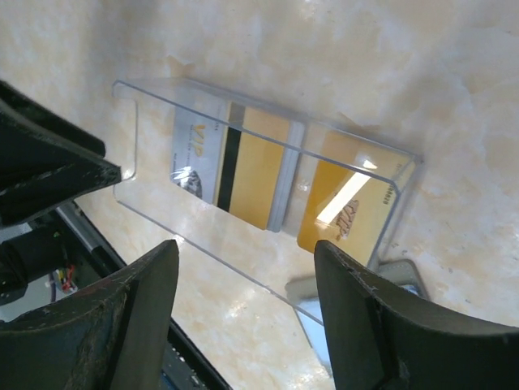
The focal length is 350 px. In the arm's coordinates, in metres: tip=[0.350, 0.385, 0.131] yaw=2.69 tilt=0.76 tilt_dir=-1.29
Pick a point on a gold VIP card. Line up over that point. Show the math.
Gold VIP card: pixel (352, 198)
Spot straight below the gripper: (336, 183)
Offset right in the image: about 0.011 m
Offset up in the image: about -0.008 m
Image right, in the arm's axes = (cos(yaw), sin(yaw)) = (cos(2.69), sin(2.69)) = (-0.900, 0.436)
Image up, in the arm's axes = (-sin(yaw), cos(yaw)) = (-0.436, -0.900)
Move = offset right * image right + offset up * image up = 0.011 * (-0.900, 0.436) + (-0.008) * (-0.436, -0.900) = (-0.006, 0.012) m
New position = tip + move = (0.350, 0.385) + (-0.006, 0.012) = (0.344, 0.397) m
Distance to move = sqrt((-0.006)^2 + 0.012^2) = 0.013 m
Lined up to begin with (within 0.02 m)? 0.013 < 0.02, so yes
